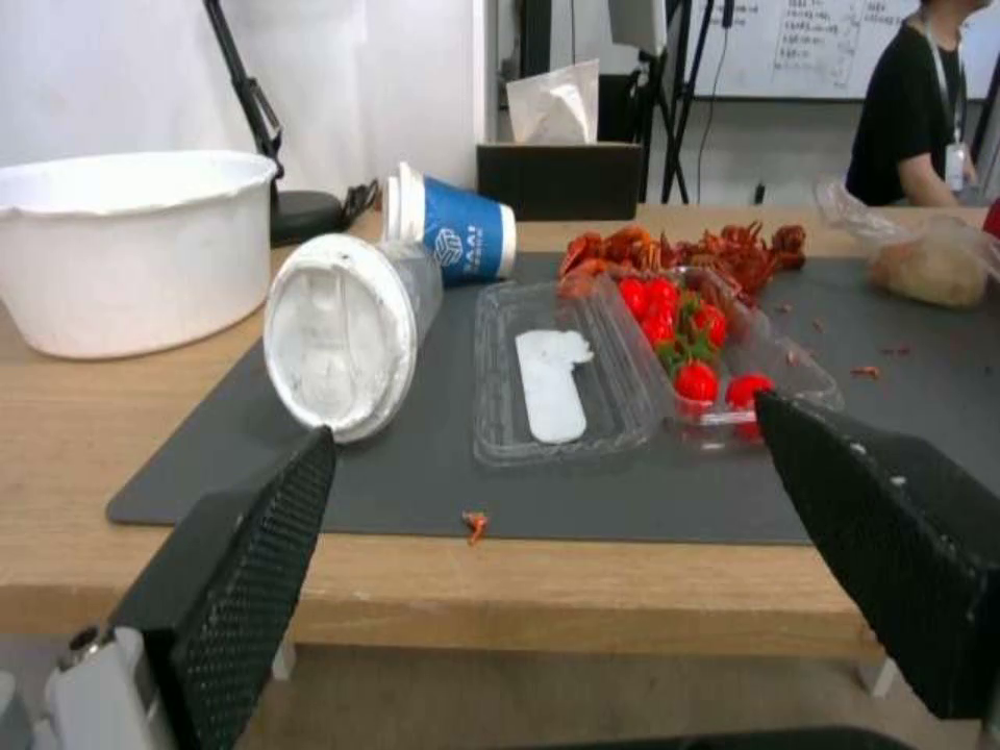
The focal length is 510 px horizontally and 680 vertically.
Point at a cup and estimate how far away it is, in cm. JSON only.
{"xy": [352, 303], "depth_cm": 27.7}
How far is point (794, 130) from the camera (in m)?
2.519
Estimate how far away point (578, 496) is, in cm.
26.7
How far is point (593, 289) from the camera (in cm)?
43.4
